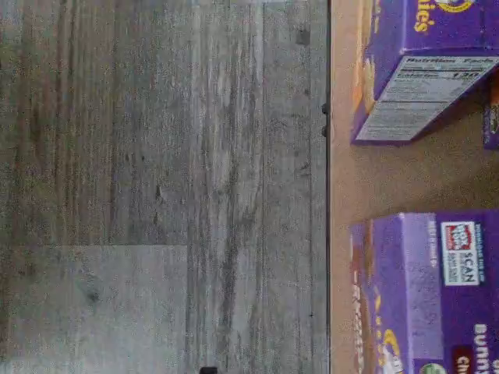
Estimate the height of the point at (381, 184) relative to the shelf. 0.0 centimetres.
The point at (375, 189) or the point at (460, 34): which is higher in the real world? The point at (460, 34).
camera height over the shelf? 39.8 centimetres.
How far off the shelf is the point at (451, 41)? 20.2 centimetres.
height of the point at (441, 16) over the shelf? 20.2 centimetres.
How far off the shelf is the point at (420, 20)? 20.2 centimetres.
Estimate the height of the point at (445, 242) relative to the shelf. 20.4 centimetres.
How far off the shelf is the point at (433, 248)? 20.4 centimetres.
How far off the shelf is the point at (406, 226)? 20.2 centimetres.
